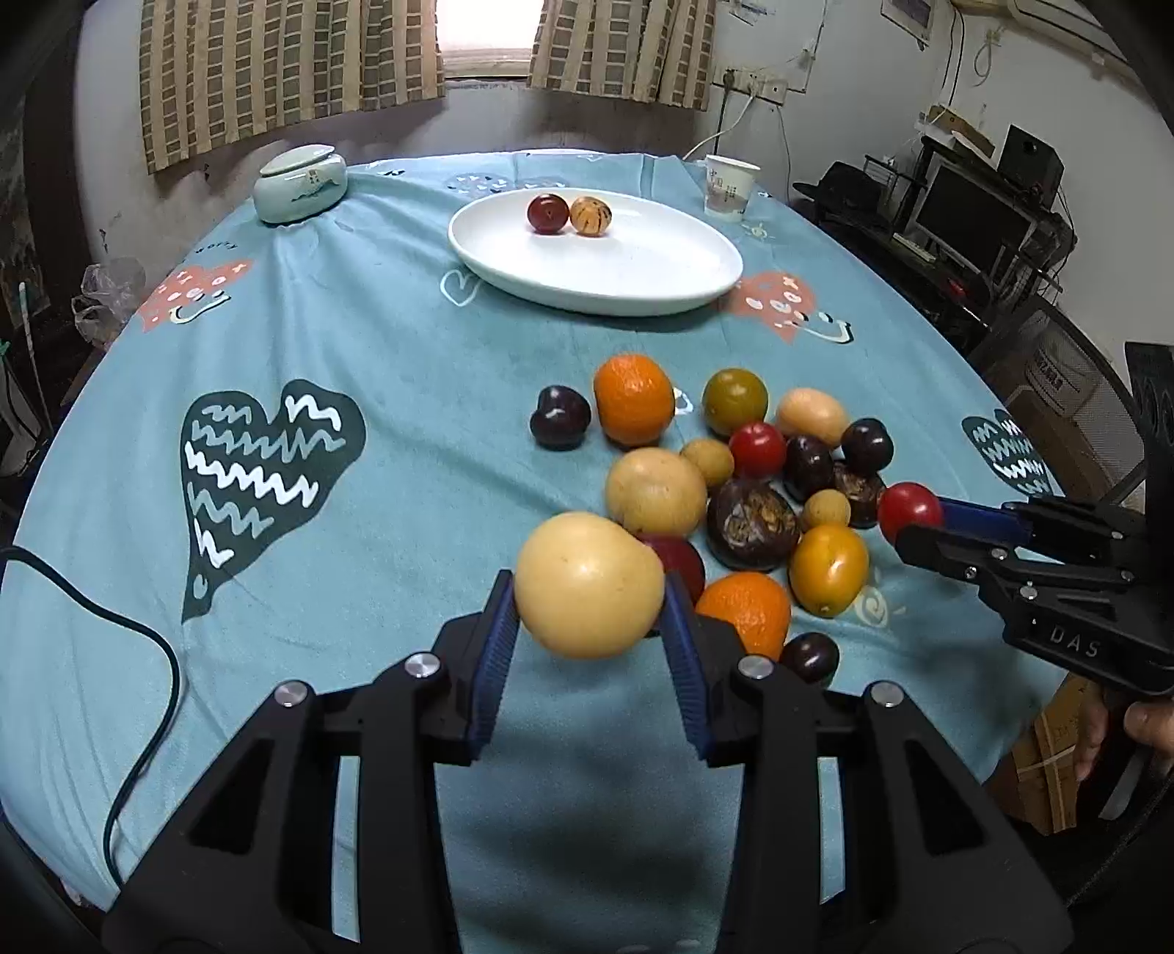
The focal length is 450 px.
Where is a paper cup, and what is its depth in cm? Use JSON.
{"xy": [728, 188], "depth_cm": 47.5}
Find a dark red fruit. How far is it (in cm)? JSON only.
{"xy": [547, 213], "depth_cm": 37.5}
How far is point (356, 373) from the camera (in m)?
0.250
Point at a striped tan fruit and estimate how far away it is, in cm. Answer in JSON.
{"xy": [591, 215], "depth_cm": 38.1}
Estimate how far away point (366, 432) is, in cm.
22.1
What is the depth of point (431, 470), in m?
0.211
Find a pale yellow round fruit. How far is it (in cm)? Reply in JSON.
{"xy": [588, 584], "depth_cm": 10.3}
